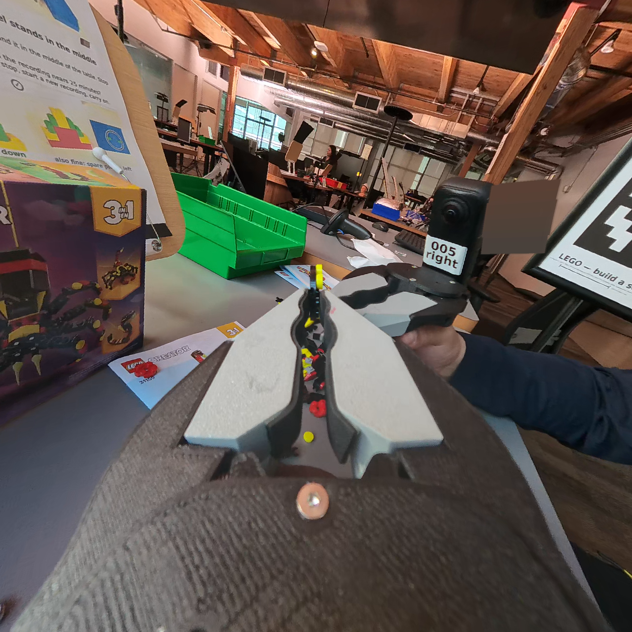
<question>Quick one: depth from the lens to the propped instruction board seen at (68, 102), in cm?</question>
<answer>22.6 cm</answer>
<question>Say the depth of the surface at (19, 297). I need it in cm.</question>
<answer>14.0 cm</answer>
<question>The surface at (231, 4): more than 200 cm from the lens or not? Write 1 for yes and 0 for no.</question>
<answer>1</answer>
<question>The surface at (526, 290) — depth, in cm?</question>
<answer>436.2 cm</answer>
